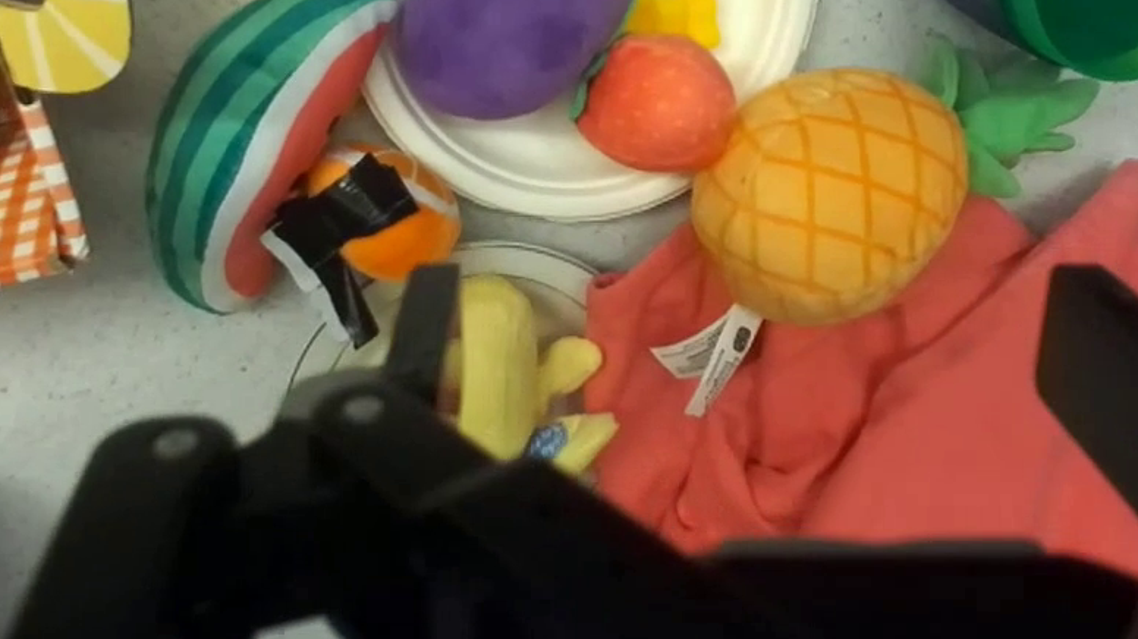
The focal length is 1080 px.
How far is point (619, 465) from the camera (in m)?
0.43
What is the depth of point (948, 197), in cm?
36.2
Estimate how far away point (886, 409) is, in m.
0.41
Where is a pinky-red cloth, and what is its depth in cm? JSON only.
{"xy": [879, 438], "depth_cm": 40.4}
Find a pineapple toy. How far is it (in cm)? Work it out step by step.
Location: (860, 156)
Edge pixels: (815, 72), (948, 230)
Size in pixels = √((948 - 815)² + (230 - 72)²) = 207 px
Physical size ≈ 6.9 cm
Depth = focal length · physical size / size in pixels = 1080 · 6.9 / 207 = 36.0 cm
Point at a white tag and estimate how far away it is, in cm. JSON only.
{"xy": [742, 321], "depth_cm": 38.5}
